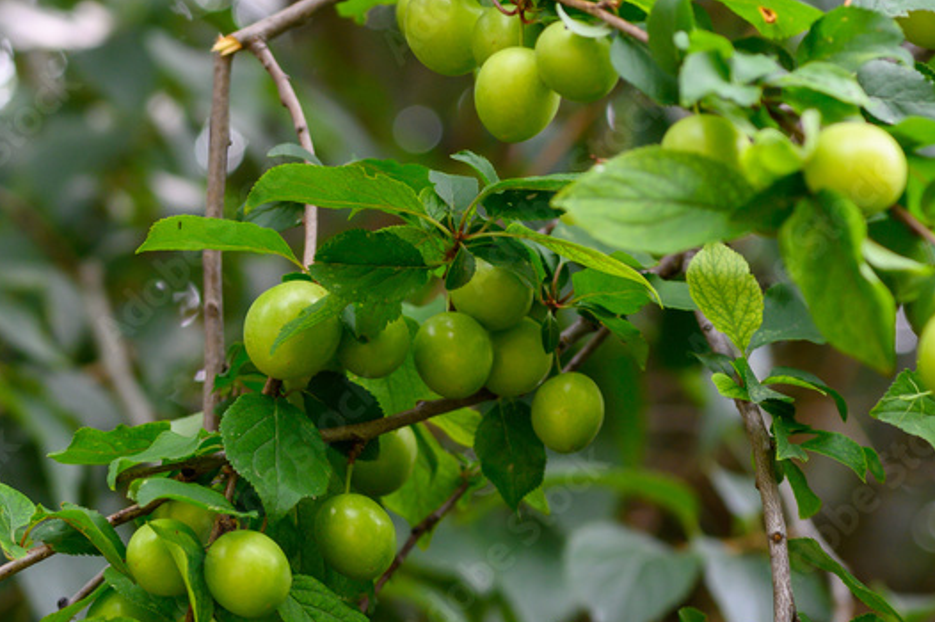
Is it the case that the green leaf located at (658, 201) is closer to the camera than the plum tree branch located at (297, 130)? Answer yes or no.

yes

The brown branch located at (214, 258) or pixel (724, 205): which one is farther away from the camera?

the brown branch located at (214, 258)

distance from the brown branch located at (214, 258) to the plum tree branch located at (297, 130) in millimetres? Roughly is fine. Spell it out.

forty-nine millimetres

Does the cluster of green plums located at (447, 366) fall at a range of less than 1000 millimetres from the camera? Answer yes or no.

yes

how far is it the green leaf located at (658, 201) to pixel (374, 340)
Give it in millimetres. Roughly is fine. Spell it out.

one hundred sixteen millimetres

